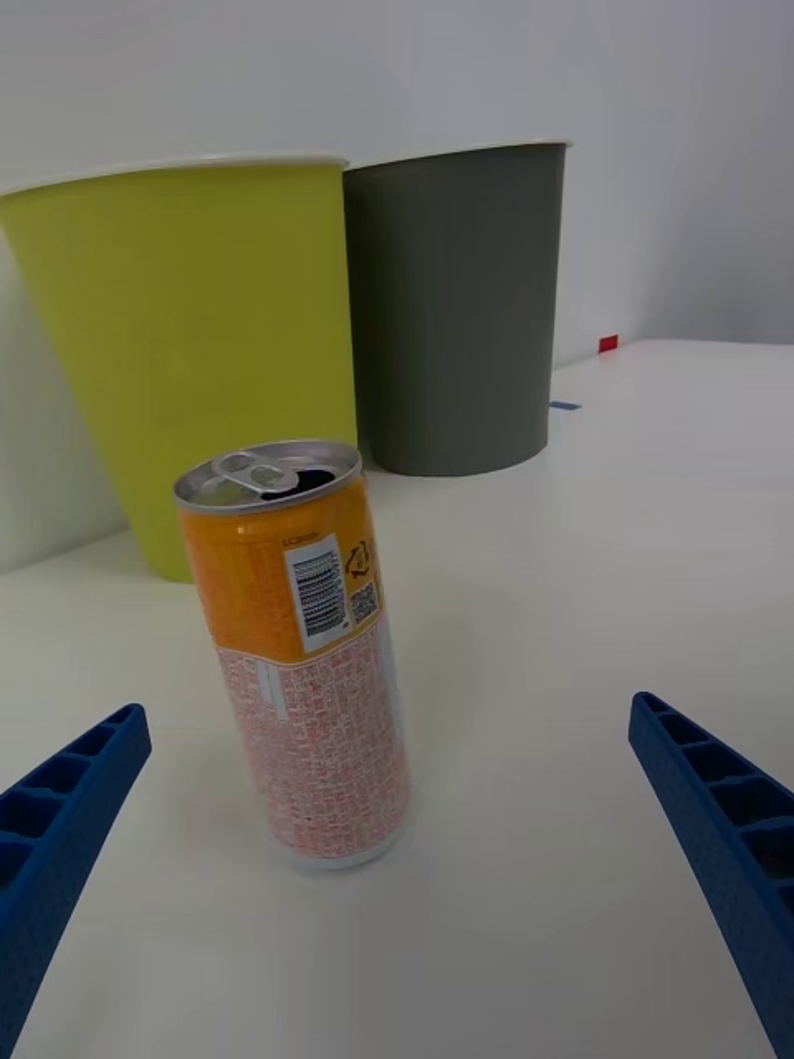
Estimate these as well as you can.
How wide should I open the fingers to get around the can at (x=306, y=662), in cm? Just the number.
4.9

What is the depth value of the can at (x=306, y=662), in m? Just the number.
0.175

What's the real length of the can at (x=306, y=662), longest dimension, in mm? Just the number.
137

